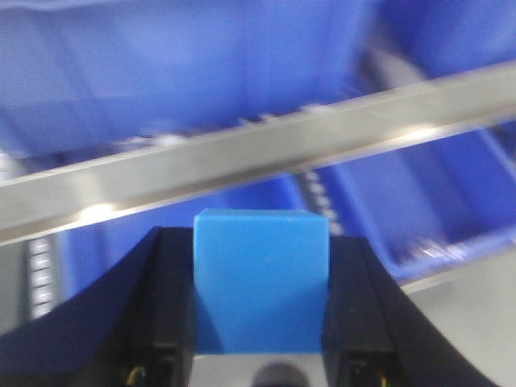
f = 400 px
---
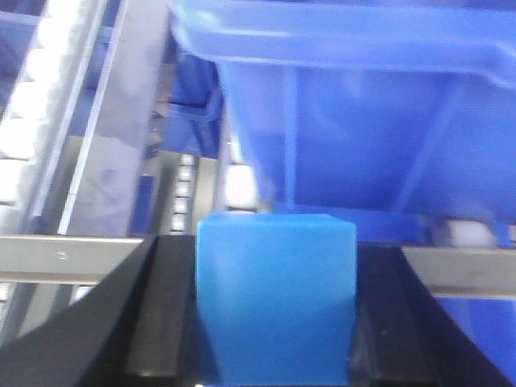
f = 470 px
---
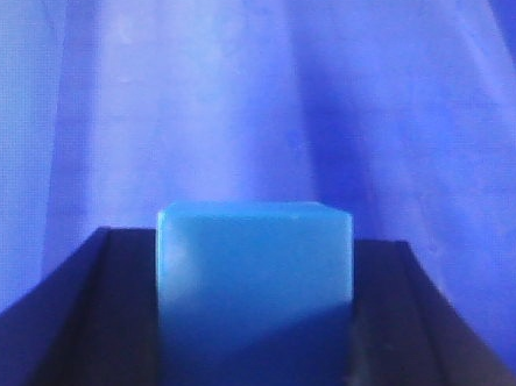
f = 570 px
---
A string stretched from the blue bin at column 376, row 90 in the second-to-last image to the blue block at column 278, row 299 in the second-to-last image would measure 5.2 inches.
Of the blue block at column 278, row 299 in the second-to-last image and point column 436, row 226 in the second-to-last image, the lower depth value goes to the blue block at column 278, row 299 in the second-to-last image.
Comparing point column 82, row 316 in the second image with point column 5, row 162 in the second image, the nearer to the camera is point column 82, row 316 in the second image.
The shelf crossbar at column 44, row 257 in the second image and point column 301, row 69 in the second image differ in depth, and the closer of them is point column 301, row 69 in the second image.
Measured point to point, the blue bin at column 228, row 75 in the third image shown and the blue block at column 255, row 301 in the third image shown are 12.1 inches apart.
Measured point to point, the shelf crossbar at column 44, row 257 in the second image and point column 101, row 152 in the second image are 3.0 inches apart.
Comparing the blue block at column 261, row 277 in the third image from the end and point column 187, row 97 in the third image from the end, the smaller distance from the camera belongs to the blue block at column 261, row 277 in the third image from the end.
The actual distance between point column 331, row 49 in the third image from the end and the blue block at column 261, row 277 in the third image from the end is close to 13.7 inches.
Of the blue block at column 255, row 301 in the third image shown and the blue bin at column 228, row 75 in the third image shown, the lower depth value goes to the blue block.
